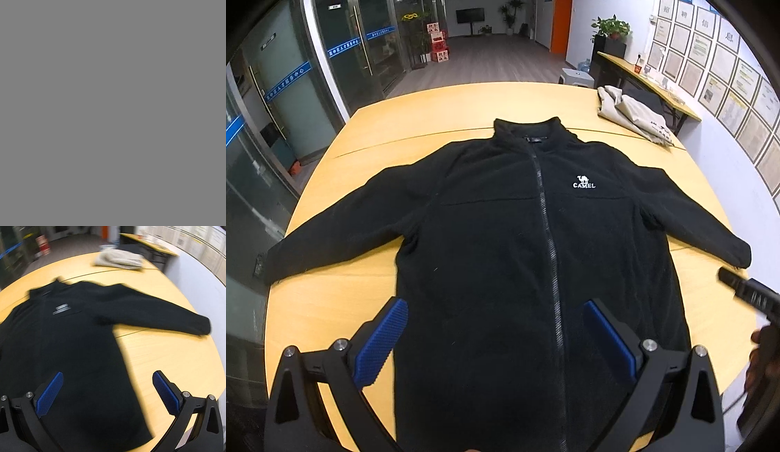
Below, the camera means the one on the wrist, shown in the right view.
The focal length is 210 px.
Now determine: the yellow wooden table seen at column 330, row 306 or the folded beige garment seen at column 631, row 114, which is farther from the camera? the folded beige garment
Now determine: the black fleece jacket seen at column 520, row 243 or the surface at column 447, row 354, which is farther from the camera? the black fleece jacket seen at column 520, row 243
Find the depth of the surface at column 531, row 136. 48.2 cm, roughly.
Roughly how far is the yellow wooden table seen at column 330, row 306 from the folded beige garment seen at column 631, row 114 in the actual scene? About 97.7 cm apart.
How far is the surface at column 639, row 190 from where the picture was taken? Around 40.5 cm.
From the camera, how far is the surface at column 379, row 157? I'd estimate 48.7 cm.
